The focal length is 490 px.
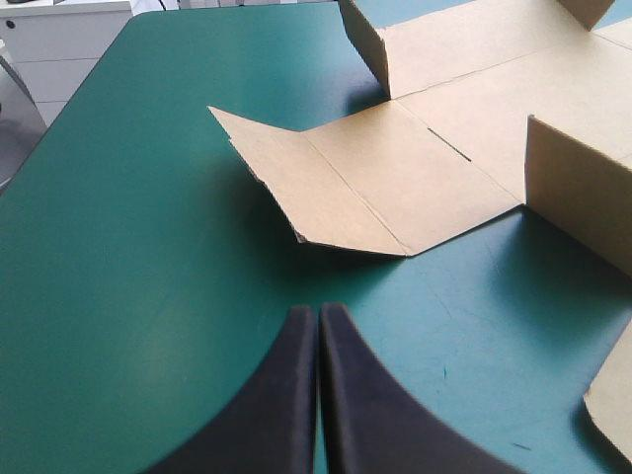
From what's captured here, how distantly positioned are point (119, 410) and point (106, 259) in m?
0.121

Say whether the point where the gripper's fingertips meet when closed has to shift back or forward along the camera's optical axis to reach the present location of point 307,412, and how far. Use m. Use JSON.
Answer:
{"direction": "back", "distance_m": 0.045}

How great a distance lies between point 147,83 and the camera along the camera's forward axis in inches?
21.52

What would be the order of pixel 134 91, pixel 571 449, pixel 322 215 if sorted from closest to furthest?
pixel 571 449, pixel 322 215, pixel 134 91

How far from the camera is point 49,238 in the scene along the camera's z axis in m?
0.381

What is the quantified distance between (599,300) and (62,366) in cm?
33.4

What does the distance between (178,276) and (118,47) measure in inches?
15.54

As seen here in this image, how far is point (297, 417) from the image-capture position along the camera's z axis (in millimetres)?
71

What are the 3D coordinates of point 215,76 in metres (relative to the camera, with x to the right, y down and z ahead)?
(-0.108, -0.153, 0.549)

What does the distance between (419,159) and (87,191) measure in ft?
0.936

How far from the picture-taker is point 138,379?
29.2 centimetres

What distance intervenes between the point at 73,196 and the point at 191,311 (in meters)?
0.171

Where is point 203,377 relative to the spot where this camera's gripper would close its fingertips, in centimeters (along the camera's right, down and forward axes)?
(-6.6, 6.6, 17.0)

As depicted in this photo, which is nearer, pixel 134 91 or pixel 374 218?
pixel 374 218

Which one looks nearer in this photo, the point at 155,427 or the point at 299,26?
the point at 155,427

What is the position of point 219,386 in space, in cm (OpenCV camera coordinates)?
(-5.4, 10.1, 28.6)

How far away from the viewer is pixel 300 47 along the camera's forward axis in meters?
0.585

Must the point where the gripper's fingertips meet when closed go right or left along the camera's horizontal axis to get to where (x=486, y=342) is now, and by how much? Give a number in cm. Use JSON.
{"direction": "right", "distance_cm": 10.2}

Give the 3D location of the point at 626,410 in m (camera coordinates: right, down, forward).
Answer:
(0.166, 0.104, 0.260)

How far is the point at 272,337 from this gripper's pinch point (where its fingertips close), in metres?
0.193

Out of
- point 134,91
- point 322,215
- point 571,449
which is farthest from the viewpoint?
point 134,91

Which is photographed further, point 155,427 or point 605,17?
point 605,17

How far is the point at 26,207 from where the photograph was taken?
408mm

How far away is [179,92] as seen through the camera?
529 millimetres

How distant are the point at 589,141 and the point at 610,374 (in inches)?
8.79

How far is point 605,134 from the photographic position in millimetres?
427

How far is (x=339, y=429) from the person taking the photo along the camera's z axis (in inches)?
2.77
